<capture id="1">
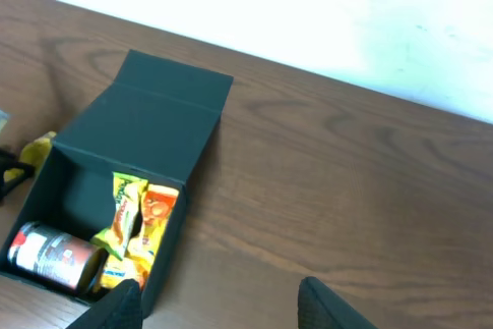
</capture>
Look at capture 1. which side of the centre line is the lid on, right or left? left
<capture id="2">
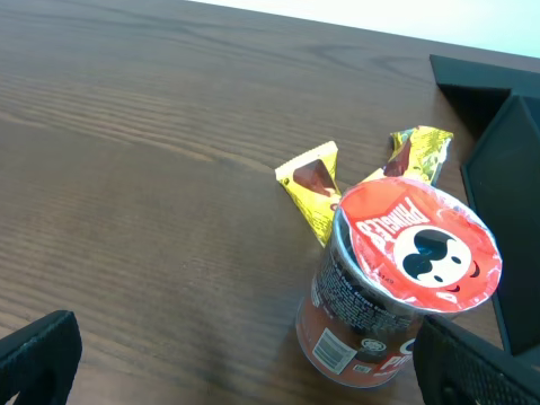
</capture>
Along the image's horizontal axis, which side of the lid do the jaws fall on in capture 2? left
